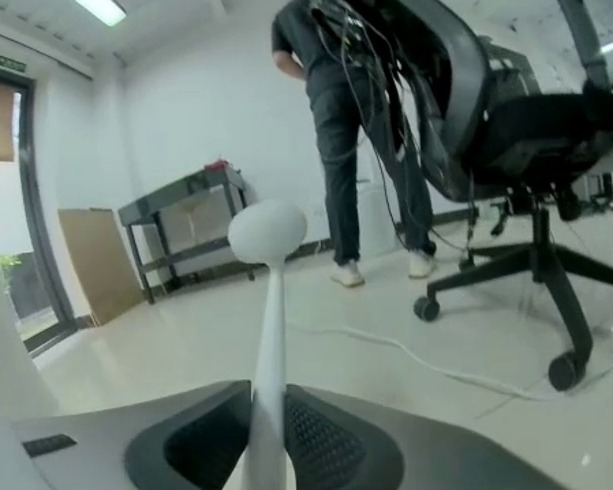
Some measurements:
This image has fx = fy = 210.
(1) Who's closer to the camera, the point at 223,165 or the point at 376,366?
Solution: The point at 376,366 is closest.
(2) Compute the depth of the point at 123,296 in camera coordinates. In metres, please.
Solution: It's 1.387 metres away.
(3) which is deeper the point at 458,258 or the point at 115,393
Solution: The point at 458,258 lies farther out.
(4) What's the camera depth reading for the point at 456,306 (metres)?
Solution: That's 0.533 metres.
